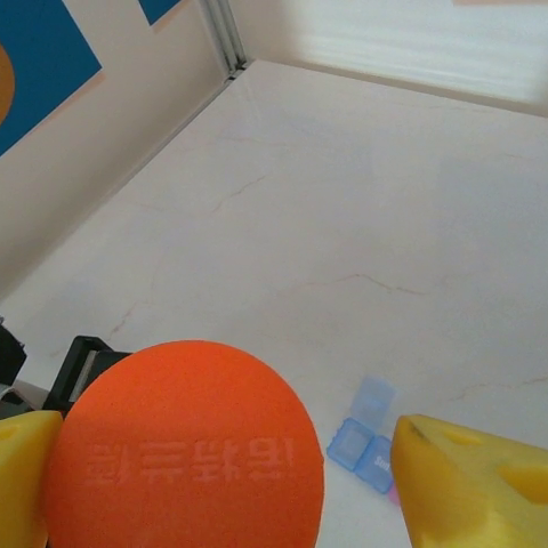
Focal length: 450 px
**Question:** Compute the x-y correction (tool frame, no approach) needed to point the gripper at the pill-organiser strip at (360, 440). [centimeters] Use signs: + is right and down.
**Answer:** [11.3, 22.3]

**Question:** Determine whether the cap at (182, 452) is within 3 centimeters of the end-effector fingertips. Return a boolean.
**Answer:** true

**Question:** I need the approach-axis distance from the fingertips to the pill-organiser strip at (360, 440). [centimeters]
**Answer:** 20.6

